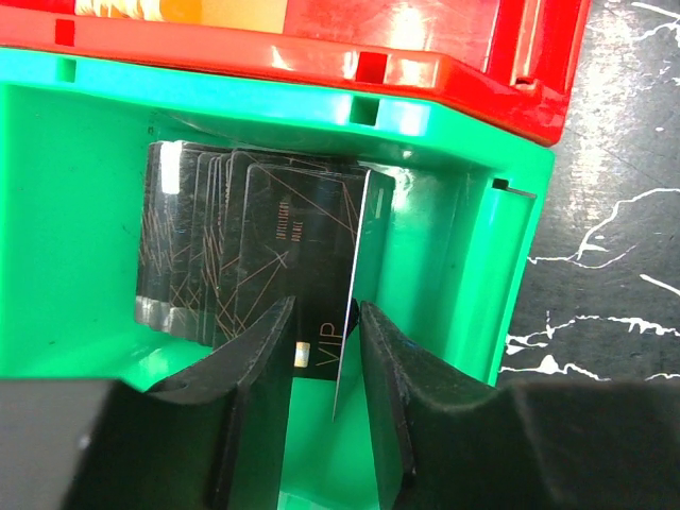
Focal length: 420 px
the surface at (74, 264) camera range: 16.3 centimetres
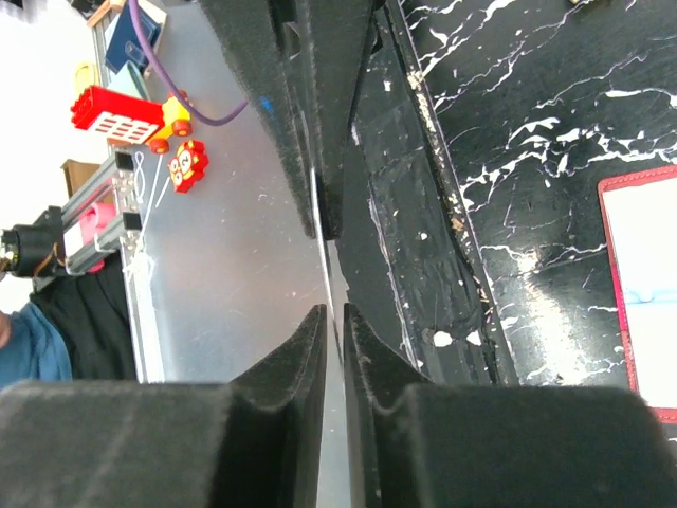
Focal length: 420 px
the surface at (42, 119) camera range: 209.0 centimetres
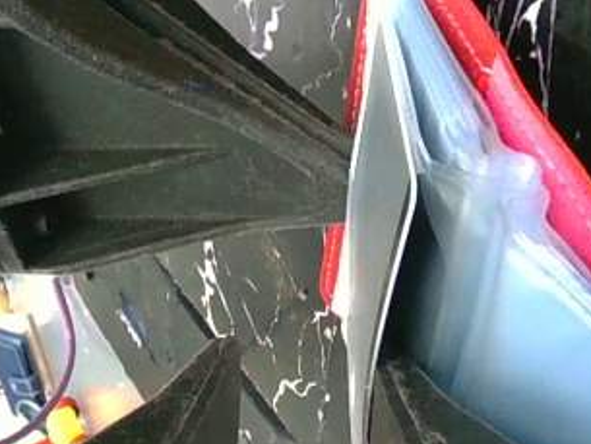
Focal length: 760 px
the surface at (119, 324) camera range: 45.9 centimetres
